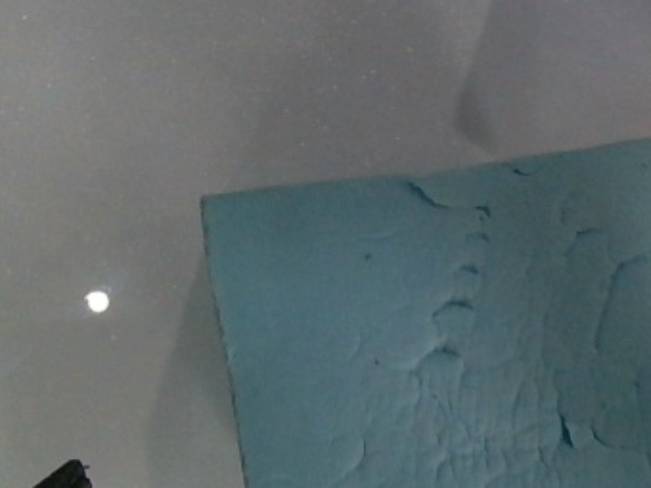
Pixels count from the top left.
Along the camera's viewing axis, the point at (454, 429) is 8.9 cm out.
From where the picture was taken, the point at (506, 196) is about 9.0 cm away.
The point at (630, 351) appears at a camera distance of 9.2 cm.
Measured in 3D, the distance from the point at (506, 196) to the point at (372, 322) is 2.2 cm.
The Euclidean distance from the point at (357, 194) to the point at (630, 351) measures 3.9 cm.
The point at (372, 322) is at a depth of 8.8 cm.
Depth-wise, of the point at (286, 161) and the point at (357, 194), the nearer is the point at (357, 194).
